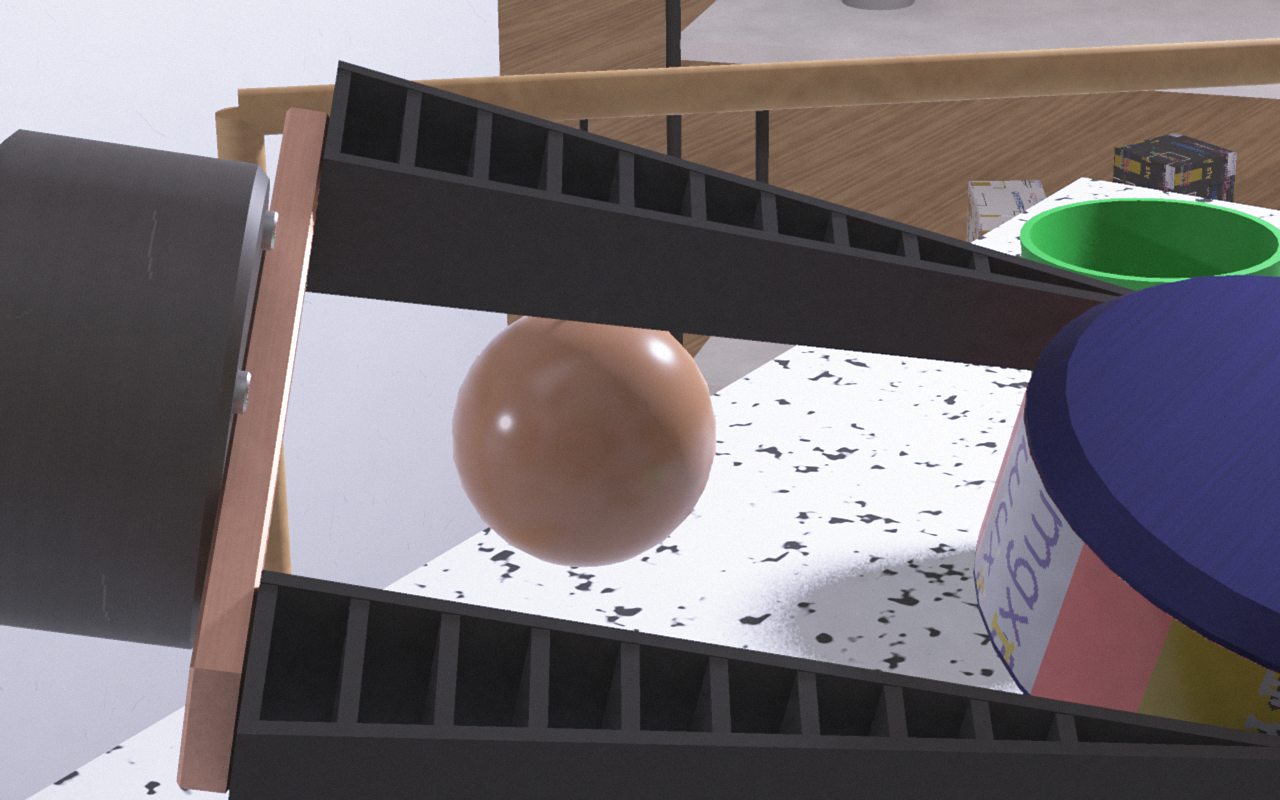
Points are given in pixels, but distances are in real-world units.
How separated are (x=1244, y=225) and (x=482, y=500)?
1.215 ft

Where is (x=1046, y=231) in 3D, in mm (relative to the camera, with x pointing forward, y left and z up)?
(893, -127, 52)

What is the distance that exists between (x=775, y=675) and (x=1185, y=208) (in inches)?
23.91

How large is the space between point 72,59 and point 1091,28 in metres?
1.33

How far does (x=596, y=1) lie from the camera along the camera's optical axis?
5.06m

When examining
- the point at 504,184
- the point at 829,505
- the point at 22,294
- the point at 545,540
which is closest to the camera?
the point at 22,294

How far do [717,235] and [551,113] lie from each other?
19.8cm

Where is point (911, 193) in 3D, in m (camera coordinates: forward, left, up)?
(4.007, -0.379, 0.288)

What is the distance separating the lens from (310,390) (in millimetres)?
1390

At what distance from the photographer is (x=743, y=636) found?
2.836 feet

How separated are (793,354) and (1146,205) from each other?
0.21 meters

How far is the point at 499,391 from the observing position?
59.4 centimetres

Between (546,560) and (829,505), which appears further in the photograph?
(829,505)

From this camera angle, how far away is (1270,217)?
123.3 centimetres

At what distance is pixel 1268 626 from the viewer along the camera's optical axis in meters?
0.33

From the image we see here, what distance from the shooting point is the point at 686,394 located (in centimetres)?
59.9

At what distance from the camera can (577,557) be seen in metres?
0.60

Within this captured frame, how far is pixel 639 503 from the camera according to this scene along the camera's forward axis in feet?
1.95

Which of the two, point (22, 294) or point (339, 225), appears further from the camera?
point (339, 225)

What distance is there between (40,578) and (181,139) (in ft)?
3.16

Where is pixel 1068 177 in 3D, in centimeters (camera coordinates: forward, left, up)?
(406.8, -60.7, 31.5)

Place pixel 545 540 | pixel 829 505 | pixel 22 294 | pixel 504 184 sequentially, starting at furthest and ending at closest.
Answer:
pixel 829 505 → pixel 545 540 → pixel 504 184 → pixel 22 294
